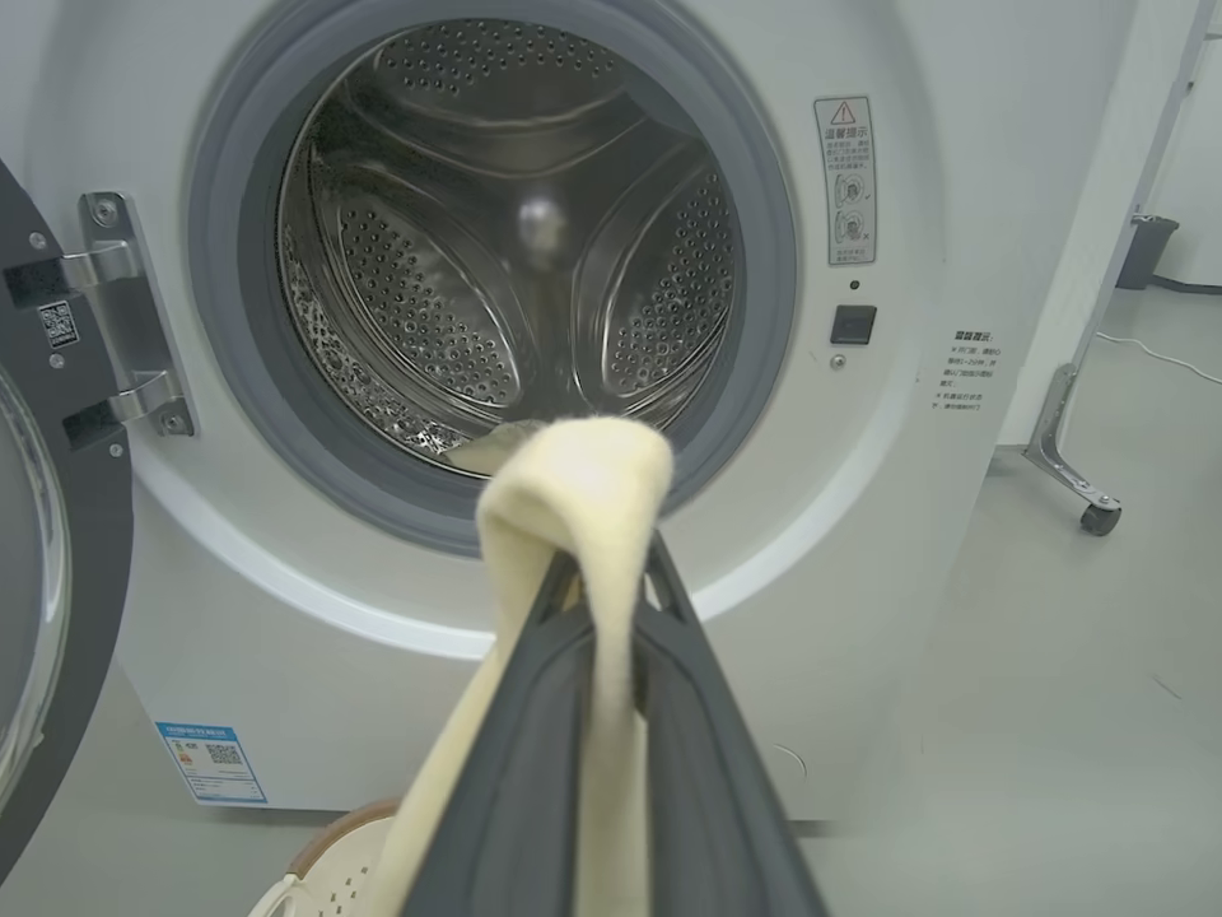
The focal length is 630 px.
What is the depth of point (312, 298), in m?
0.425
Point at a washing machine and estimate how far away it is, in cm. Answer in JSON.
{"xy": [233, 250], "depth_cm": 32.7}
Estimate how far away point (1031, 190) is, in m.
0.302
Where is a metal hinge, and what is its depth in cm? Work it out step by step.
Pixel: (108, 275)
Edges: (85, 195), (146, 415)
Size in the image = √((146 - 85)² + (415 - 195)²) = 228 px
Physical size ≈ 12.0 cm
Distance = focal length · physical size / size in the image = 630 · 12.0 / 228 = 33.2 cm
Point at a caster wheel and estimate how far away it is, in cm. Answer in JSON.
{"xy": [1099, 520], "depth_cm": 101.8}
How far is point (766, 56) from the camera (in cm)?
28.8
